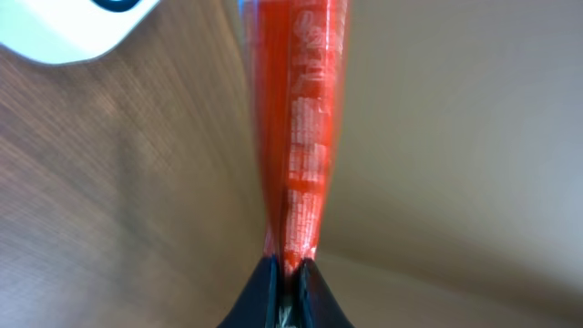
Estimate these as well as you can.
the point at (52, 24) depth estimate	13 cm
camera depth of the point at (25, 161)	18 cm
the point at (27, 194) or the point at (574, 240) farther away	the point at (574, 240)
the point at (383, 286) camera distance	71 cm
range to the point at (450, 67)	27 cm
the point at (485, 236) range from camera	46 cm
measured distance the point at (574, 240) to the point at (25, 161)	59 cm
